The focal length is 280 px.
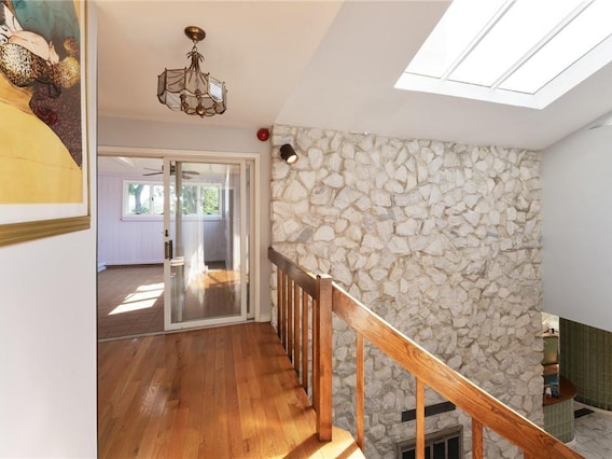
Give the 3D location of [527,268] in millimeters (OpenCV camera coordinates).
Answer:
(3223, 574, 4176)

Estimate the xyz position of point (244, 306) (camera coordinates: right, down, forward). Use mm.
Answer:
(-696, 864, 3173)

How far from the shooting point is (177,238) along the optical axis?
10.1ft

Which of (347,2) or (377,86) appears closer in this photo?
(347,2)

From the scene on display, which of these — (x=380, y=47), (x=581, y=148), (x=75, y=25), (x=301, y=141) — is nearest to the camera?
(x=75, y=25)

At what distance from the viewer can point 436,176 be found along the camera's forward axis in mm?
3626

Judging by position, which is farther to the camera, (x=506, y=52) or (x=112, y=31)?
(x=506, y=52)

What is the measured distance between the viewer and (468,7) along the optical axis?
90.9 inches

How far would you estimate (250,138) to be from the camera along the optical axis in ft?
9.97

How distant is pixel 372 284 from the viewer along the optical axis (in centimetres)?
334

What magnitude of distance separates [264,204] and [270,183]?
233mm

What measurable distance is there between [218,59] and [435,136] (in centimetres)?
268

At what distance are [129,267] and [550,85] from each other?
7.89 metres

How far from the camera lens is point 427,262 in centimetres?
360

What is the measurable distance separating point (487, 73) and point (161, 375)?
409cm

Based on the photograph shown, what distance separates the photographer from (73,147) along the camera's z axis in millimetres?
1182

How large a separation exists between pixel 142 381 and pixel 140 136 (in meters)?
2.20

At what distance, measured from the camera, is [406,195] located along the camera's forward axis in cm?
349

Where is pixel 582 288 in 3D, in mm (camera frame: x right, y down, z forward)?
(3678, 783, 3826)

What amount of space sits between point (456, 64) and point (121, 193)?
7.08m

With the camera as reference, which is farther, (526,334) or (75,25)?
(526,334)

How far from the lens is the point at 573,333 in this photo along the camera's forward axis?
5788mm

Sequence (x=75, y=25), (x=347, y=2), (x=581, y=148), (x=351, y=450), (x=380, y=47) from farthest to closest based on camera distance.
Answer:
(x=581, y=148) → (x=380, y=47) → (x=347, y=2) → (x=351, y=450) → (x=75, y=25)
